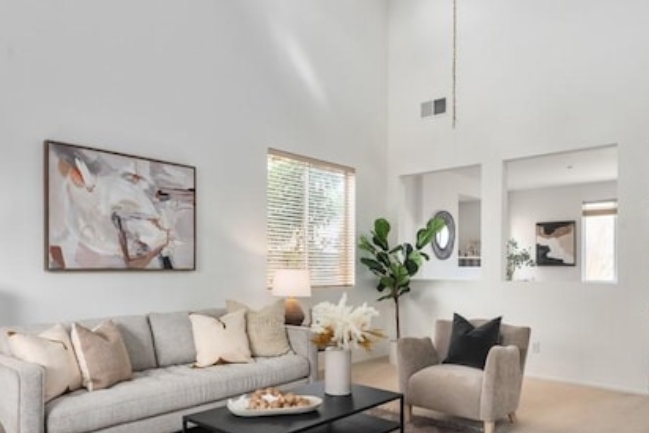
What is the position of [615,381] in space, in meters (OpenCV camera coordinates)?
(2.82, 1.62, 5.01)

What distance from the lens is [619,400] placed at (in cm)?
459

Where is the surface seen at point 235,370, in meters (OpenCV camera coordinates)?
(-0.64, 1.11, 3.64)

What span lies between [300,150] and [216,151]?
1122 millimetres

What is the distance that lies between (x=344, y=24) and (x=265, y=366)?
426 centimetres

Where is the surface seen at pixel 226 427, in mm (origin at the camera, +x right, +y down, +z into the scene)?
(-457, 979, 2329)

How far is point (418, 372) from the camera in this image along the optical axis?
3907 mm

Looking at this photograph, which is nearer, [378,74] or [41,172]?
[41,172]

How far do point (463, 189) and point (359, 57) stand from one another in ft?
10.3

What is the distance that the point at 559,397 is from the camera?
468cm

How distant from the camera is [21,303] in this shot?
3473 millimetres

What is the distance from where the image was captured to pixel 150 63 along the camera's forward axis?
171 inches

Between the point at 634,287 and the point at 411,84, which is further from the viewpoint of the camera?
the point at 411,84

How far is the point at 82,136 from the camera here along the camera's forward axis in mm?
3883

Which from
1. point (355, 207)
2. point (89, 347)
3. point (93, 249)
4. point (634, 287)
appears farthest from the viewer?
point (355, 207)

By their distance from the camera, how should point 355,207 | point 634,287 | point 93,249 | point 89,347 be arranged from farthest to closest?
point 355,207 > point 634,287 > point 93,249 > point 89,347

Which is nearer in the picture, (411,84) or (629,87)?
(629,87)

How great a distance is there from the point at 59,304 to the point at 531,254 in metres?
8.76

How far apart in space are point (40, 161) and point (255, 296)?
2.26 meters

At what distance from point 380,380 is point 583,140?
10.5ft

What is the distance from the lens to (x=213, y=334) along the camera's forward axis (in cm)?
389

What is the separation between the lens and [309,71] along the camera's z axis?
582 centimetres

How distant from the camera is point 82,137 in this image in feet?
12.7
